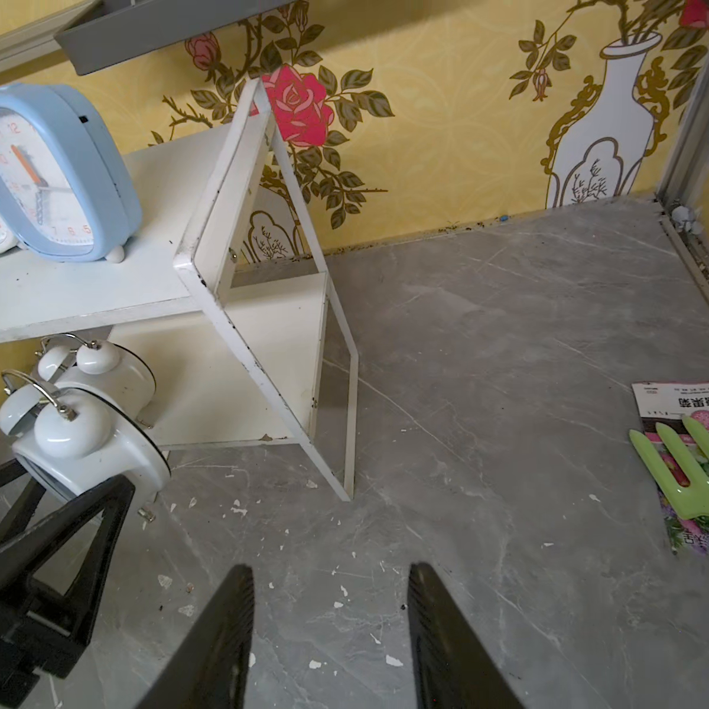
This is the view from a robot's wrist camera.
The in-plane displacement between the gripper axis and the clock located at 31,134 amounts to 166 mm to the left and 92 mm up.
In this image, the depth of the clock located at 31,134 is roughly 224 mm.
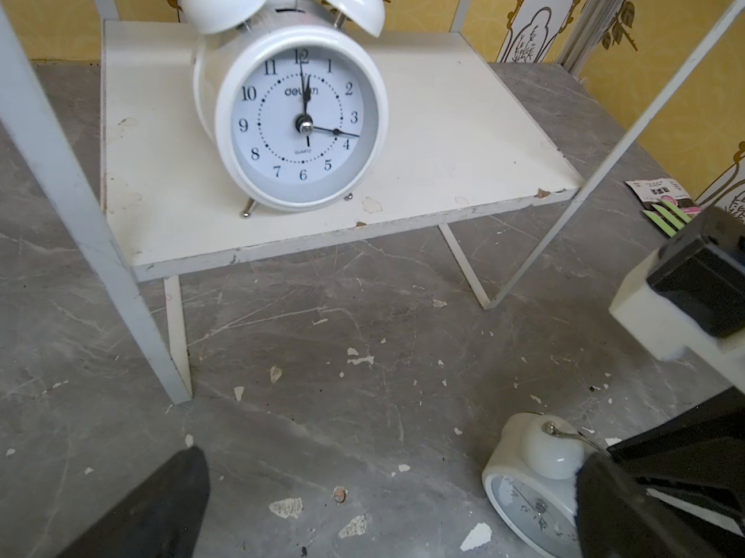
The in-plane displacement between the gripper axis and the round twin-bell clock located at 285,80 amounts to 39 mm to the left and 77 mm up.
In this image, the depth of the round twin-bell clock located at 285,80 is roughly 154 mm.
